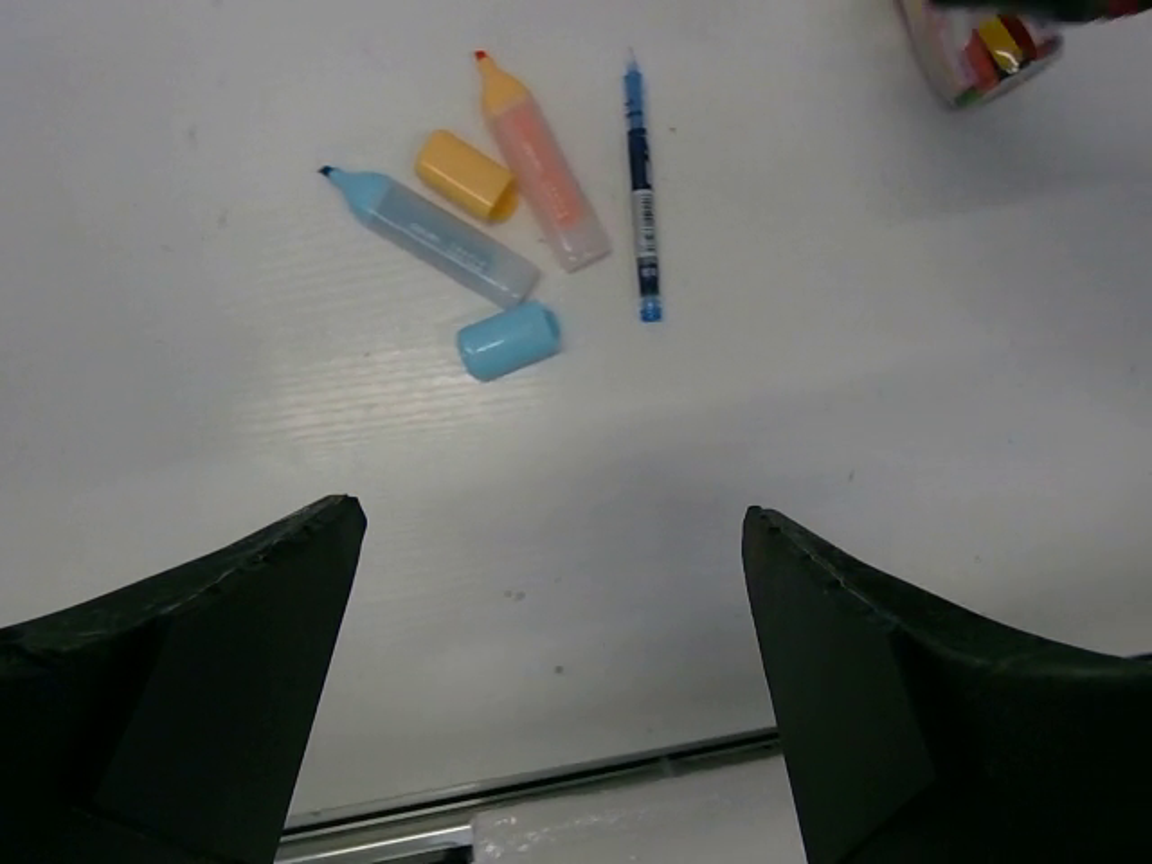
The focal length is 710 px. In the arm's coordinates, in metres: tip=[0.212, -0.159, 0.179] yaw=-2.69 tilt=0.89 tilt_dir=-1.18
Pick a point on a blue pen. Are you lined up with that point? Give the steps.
Blue pen: pixel (634, 81)
Going straight down, the gripper lands at: (534, 477)
Offset right in the image ≈ 0.043 m
Offset up in the image ≈ 0.177 m
Image right, in the arm's axes = (cos(yaw), sin(yaw)) = (cos(-2.69), sin(-2.69)) = (-0.900, -0.436)
Image up, in the arm's axes = (-sin(yaw), cos(yaw)) = (0.436, -0.900)
Move = offset right * image right + offset up * image up = 0.043 * (-0.900, -0.436) + 0.177 * (0.436, -0.900) = (0.038, -0.178) m
Goal = tip + move = (0.212, -0.159) + (0.038, -0.178) = (0.250, -0.337) m
Distance to move = sqrt(0.038^2 + (-0.178)^2) = 0.182 m
Lined up (within 0.02 m)? 0.182 >= 0.02, so no
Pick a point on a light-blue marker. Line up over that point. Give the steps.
Light-blue marker: pixel (382, 202)
Going straight down, the gripper lands at: (534, 477)
Offset right in the image ≈ -0.066 m
Offset up in the image ≈ 0.118 m
Image right, in the arm's axes = (cos(yaw), sin(yaw)) = (cos(-2.69), sin(-2.69)) = (-0.900, -0.436)
Image up, in the arm's axes = (-sin(yaw), cos(yaw)) = (0.436, -0.900)
Move = offset right * image right + offset up * image up = -0.066 * (-0.900, -0.436) + 0.118 * (0.436, -0.900) = (0.111, -0.077) m
Goal = tip + move = (0.212, -0.159) + (0.111, -0.077) = (0.323, -0.236) m
Distance to move = sqrt(0.111^2 + (-0.077)^2) = 0.135 m
Already lined up (within 0.02 m)? 0.135 >= 0.02, so no
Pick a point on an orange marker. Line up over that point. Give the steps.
Orange marker: pixel (517, 125)
Going straight down, the gripper lands at: (534, 477)
Offset right in the image ≈ -0.009 m
Offset up in the image ≈ 0.152 m
Image right, in the arm's axes = (cos(yaw), sin(yaw)) = (cos(-2.69), sin(-2.69)) = (-0.900, -0.436)
Image up, in the arm's axes = (-sin(yaw), cos(yaw)) = (0.436, -0.900)
Move = offset right * image right + offset up * image up = -0.009 * (-0.900, -0.436) + 0.152 * (0.436, -0.900) = (0.074, -0.133) m
Goal = tip + move = (0.212, -0.159) + (0.074, -0.133) = (0.286, -0.292) m
Distance to move = sqrt(0.074^2 + (-0.133)^2) = 0.152 m
Already lined up (within 0.02 m)? 0.152 >= 0.02, so no
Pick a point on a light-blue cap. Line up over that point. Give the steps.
Light-blue cap: pixel (517, 337)
Going straight down, the gripper lands at: (534, 477)
Offset right in the image ≈ -0.007 m
Offset up in the image ≈ 0.060 m
Image right, in the arm's axes = (cos(yaw), sin(yaw)) = (cos(-2.69), sin(-2.69)) = (-0.900, -0.436)
Image up, in the arm's axes = (-sin(yaw), cos(yaw)) = (0.436, -0.900)
Move = offset right * image right + offset up * image up = -0.007 * (-0.900, -0.436) + 0.060 * (0.436, -0.900) = (0.032, -0.051) m
Goal = tip + move = (0.212, -0.159) + (0.032, -0.051) = (0.244, -0.210) m
Distance to move = sqrt(0.032^2 + (-0.051)^2) = 0.060 m
Already lined up (within 0.02 m)? 0.060 >= 0.02, so no
